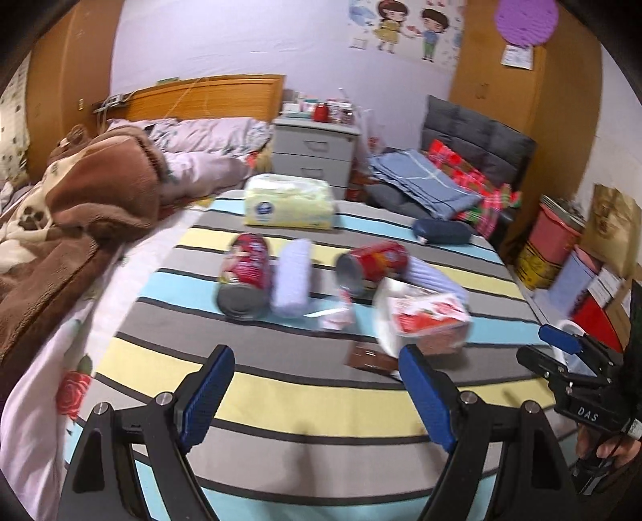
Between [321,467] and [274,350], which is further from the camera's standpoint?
[274,350]

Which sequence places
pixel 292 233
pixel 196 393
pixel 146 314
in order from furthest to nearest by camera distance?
pixel 292 233 > pixel 146 314 > pixel 196 393

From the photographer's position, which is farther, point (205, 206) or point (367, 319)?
point (205, 206)

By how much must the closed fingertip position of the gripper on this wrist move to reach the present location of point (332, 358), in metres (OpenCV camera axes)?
(0.013, 0.036, 0.087)

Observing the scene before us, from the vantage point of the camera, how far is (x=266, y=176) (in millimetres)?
365

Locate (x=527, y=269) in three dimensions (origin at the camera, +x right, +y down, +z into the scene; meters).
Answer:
(0.993, -0.054, 0.857)

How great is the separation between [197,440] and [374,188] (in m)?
0.78

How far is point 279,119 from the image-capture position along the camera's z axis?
0.95m

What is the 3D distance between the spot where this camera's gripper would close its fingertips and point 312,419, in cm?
8.5

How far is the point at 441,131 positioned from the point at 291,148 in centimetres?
66.1

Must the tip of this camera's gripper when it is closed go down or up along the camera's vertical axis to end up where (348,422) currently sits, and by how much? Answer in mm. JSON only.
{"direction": "down", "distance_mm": 79}

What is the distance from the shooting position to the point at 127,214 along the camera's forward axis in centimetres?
42.5

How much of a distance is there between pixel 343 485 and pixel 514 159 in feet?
3.23

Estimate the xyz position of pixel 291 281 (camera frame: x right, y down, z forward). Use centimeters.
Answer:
(-2.6, 0.1, 23.8)

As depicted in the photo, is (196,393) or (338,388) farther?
(338,388)

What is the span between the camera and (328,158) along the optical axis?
105.4 cm

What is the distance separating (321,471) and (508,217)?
2.466 ft

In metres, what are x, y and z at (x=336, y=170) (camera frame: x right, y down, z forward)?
(0.086, -0.525, 1.097)

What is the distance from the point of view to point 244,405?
17.0 cm

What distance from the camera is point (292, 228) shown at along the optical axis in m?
0.37

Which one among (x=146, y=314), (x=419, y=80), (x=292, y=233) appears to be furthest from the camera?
(x=419, y=80)

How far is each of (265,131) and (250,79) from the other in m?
0.46

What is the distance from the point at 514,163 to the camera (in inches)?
23.13

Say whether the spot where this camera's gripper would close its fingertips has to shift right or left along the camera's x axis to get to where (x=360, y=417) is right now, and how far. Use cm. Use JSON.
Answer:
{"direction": "right", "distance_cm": 3.4}

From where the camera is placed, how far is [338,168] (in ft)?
3.58

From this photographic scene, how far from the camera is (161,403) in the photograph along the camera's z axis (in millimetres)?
64

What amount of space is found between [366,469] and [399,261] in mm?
221
